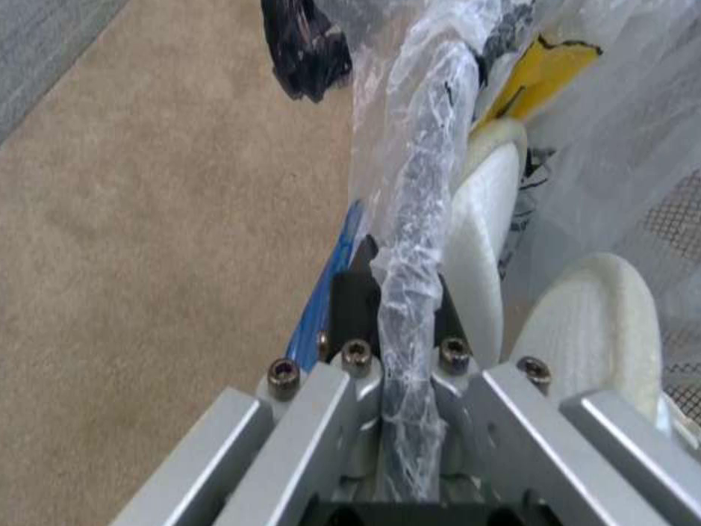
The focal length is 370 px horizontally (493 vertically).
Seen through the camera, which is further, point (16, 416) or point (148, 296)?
point (148, 296)

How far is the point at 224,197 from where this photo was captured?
519 millimetres

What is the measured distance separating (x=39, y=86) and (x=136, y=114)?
0.498ft

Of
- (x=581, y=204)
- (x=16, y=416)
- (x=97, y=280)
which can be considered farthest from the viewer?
(x=97, y=280)

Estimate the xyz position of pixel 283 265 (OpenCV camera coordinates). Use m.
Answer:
(-0.090, 0.003, 0.489)

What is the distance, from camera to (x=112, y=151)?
51.9 centimetres

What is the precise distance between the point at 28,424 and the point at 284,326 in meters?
0.262

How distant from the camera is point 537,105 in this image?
16.4cm

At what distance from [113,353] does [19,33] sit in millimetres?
506

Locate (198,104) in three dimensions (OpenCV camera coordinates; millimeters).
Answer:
(-248, -195, 595)

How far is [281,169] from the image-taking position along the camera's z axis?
565 mm

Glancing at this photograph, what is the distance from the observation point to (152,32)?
657 mm

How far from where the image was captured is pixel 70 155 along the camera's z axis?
50.4 cm

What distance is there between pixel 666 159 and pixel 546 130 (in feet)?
0.211

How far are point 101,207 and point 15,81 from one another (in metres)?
0.254

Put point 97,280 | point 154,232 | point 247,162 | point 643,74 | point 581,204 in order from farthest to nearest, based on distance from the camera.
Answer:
point 247,162, point 154,232, point 97,280, point 581,204, point 643,74

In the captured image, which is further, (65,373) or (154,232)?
(154,232)

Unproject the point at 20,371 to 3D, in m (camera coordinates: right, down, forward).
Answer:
(-0.341, 0.084, 0.369)

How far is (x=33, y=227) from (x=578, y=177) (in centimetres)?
57.4

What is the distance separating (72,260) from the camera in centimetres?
43.4

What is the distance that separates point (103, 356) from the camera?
391mm

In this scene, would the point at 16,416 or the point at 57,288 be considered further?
the point at 57,288

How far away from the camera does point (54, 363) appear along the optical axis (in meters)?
0.378
